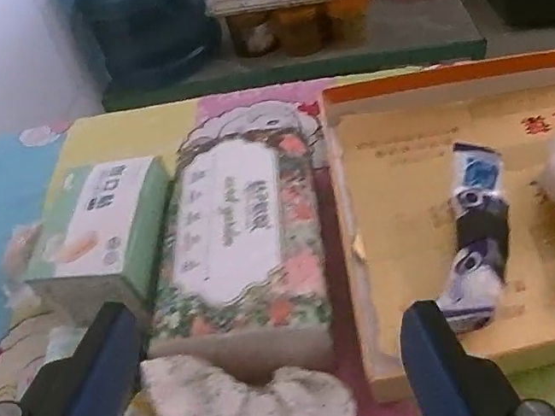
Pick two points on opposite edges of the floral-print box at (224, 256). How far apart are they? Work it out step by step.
Actual size ≈ 8.4 cm
Opposite edges: (160, 259), (322, 252)
Apparent size = √((322 − 160)² + (259 − 252)²) = 162 px
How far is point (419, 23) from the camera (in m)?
1.033
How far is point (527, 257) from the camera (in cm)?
27.4
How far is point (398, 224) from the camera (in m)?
0.314
